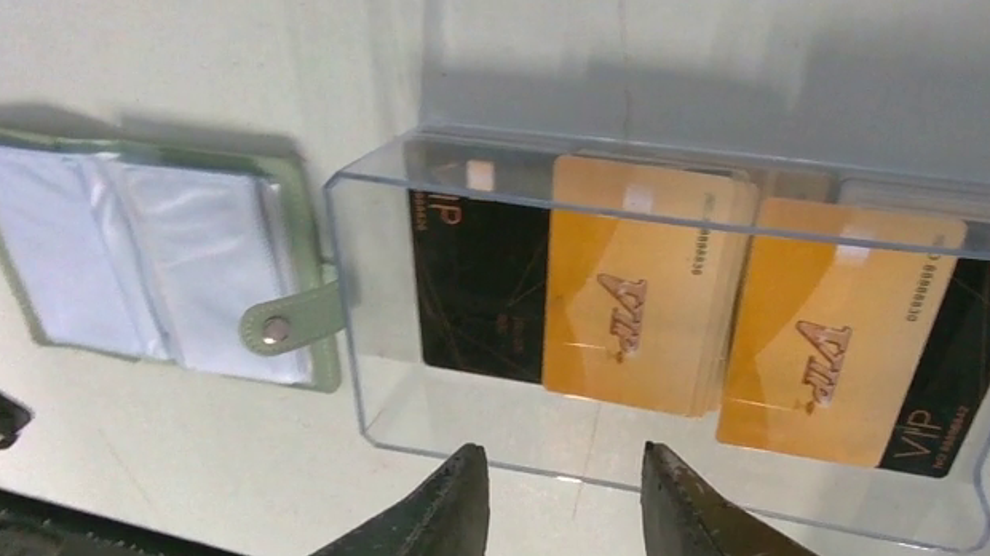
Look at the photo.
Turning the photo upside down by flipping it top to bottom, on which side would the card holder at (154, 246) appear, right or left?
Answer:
Left.
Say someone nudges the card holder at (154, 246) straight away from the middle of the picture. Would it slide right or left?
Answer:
Left.
